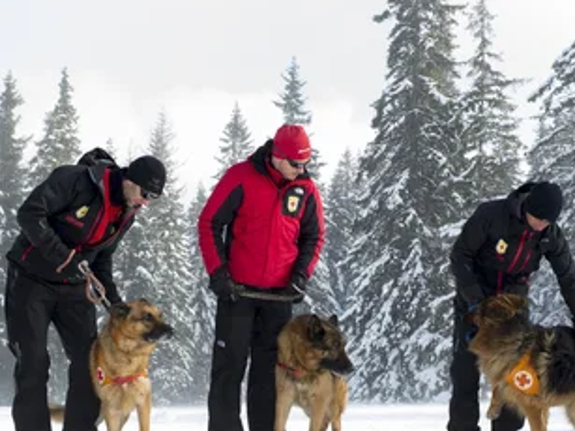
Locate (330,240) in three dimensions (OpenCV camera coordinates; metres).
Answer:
(2.20, 1.27, 42.67)

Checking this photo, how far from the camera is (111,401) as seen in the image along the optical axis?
6.42m

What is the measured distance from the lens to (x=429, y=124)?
79.0 ft

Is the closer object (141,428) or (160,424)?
(141,428)

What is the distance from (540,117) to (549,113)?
65.8 inches

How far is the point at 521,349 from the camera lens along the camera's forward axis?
6720 mm

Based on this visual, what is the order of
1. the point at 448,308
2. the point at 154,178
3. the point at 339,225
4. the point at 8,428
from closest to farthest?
the point at 154,178, the point at 8,428, the point at 448,308, the point at 339,225

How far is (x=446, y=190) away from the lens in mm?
24166

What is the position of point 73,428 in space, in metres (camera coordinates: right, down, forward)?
(-1.65, 1.64, 6.58)

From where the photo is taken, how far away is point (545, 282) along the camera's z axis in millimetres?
31666

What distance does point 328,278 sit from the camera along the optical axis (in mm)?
38264

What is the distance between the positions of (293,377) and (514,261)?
2.13m

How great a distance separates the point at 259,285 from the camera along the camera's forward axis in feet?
22.9

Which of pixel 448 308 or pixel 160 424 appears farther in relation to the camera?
pixel 448 308

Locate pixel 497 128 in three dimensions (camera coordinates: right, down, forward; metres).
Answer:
(7.39, -3.07, 29.19)

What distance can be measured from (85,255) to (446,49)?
2041 cm

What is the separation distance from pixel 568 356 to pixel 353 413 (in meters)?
5.83

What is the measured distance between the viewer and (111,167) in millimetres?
6630

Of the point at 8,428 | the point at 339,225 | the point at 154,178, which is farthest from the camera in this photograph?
the point at 339,225

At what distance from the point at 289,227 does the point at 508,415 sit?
238 cm

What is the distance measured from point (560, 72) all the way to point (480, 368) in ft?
64.1

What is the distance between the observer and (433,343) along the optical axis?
23390 mm

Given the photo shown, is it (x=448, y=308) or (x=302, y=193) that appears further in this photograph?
(x=448, y=308)
